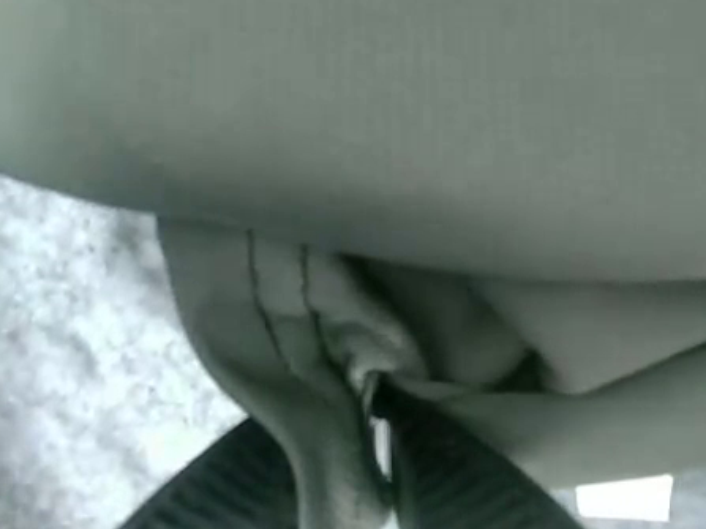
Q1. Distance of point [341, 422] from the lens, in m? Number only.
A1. 0.113

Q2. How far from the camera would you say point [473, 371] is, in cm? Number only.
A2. 12.0

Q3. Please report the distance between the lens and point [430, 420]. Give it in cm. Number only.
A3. 11.4

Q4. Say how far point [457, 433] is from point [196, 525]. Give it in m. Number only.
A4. 0.041

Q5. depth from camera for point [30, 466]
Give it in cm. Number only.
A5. 11.6

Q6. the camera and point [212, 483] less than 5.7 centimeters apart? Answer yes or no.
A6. No.

